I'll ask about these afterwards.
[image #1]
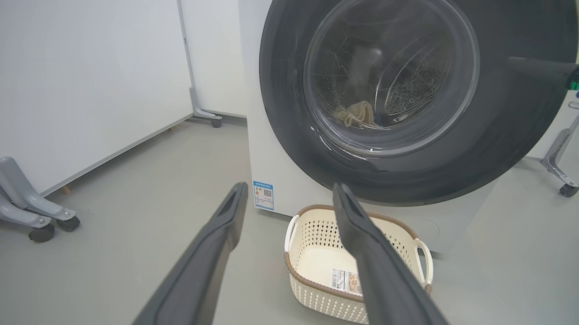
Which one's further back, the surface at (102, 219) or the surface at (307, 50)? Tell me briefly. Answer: Probably the surface at (102, 219).
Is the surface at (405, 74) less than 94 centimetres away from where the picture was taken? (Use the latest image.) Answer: yes
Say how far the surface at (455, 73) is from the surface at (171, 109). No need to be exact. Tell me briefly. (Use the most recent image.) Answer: Around 131 centimetres, point to point.
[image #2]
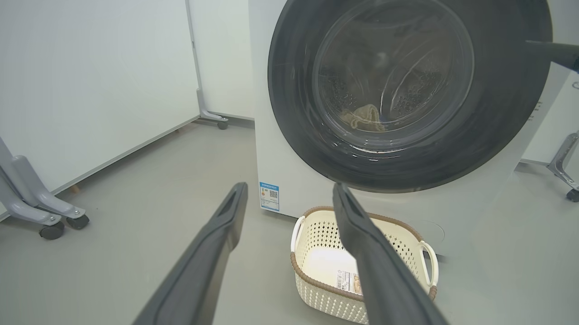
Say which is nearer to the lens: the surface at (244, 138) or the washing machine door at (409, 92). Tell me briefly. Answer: Closer: the washing machine door at (409, 92)
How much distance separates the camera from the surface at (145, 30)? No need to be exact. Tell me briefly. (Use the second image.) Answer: 96 centimetres from the camera.
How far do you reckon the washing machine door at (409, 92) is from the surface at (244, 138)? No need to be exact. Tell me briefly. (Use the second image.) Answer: About 101 centimetres.
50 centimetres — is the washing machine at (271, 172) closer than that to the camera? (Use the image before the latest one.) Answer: no
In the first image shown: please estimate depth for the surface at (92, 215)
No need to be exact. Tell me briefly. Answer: 75 centimetres.
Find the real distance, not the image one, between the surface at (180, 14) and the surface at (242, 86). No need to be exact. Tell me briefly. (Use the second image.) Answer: approx 47 centimetres
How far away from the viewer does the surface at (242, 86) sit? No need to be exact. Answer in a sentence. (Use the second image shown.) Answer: The depth is 128 centimetres.
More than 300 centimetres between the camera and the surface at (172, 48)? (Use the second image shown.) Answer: no
